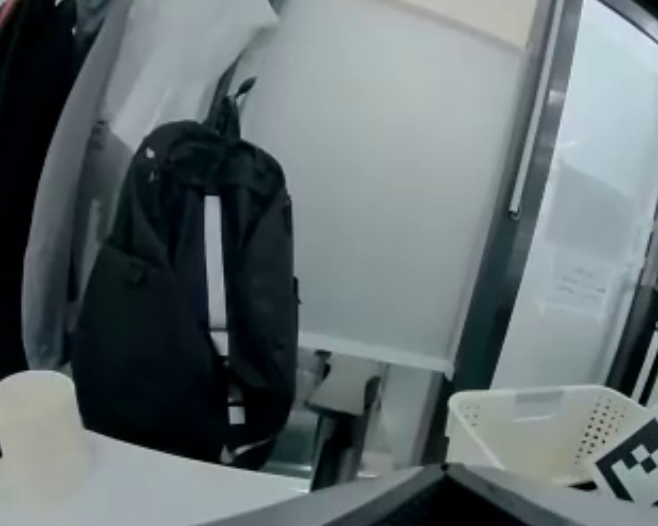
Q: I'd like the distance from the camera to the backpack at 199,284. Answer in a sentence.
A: The backpack at 199,284 sits about 48.7 cm away.
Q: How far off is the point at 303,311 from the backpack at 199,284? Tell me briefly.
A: Roughly 63.3 cm in a straight line.
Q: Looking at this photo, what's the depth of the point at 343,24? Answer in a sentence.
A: Its depth is about 101.6 cm.
